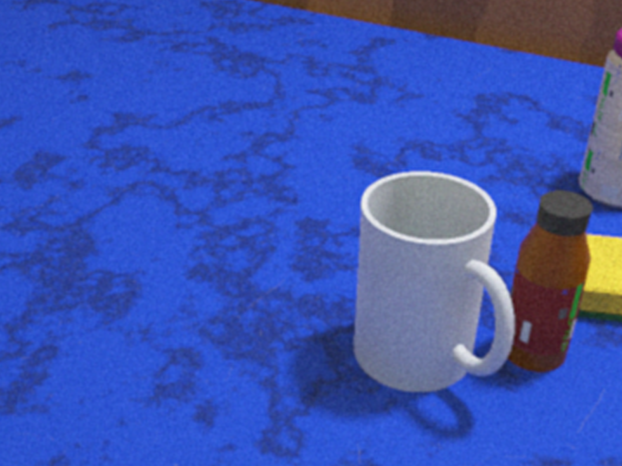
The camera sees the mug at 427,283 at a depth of 45.2 cm.
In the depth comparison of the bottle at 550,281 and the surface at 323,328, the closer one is the bottle at 550,281.
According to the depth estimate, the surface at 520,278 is 49.2 cm from the camera.
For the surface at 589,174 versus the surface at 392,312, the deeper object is the surface at 589,174.
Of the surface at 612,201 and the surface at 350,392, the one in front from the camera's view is the surface at 350,392.
